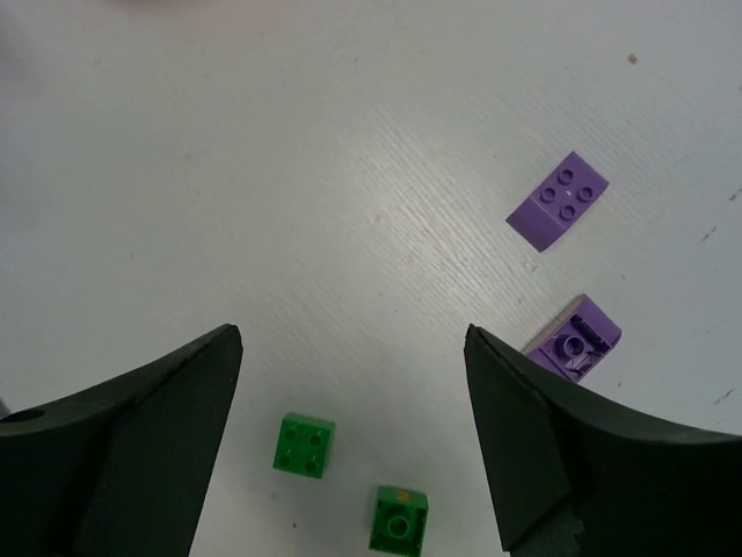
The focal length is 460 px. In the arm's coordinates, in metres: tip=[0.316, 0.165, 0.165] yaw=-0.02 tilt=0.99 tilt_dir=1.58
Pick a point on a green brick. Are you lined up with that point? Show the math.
Green brick: pixel (305, 438)
Where the gripper would land, going straight down: (372, 333)
Gap right in the image ~ -0.041 m
Gap up in the image ~ -0.065 m
Image right, in the arm's axes = (cos(yaw), sin(yaw)) = (cos(-0.02), sin(-0.02)) = (1.000, -0.020)
Image up, in the arm's axes = (-sin(yaw), cos(yaw)) = (0.020, 1.000)
Move = gap right * image right + gap up * image up = -0.041 * (1.000, -0.020) + (-0.065) * (0.020, 1.000) = (-0.042, -0.064) m
New position = tip + move = (0.316, 0.165) + (-0.042, -0.064) = (0.274, 0.101) m
Length of the move = sqrt((-0.042)**2 + (-0.064)**2) = 0.077 m
Lined up (within 0.02 m)? 0.077 >= 0.02, so no
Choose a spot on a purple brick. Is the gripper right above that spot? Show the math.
Purple brick: pixel (562, 197)
Where the gripper would land, going straight down: (372, 333)
Gap right in the image ~ 0.118 m
Gap up in the image ~ 0.085 m
Image right, in the arm's axes = (cos(yaw), sin(yaw)) = (cos(-0.02), sin(-0.02)) = (1.000, -0.020)
Image up, in the arm's axes = (-sin(yaw), cos(yaw)) = (0.020, 1.000)
Move = gap right * image right + gap up * image up = 0.118 * (1.000, -0.020) + 0.085 * (0.020, 1.000) = (0.120, 0.083) m
New position = tip + move = (0.316, 0.165) + (0.120, 0.083) = (0.436, 0.248) m
Length of the move = sqrt(0.120**2 + 0.083**2) = 0.146 m
Lined up (within 0.02 m)? 0.146 >= 0.02, so no
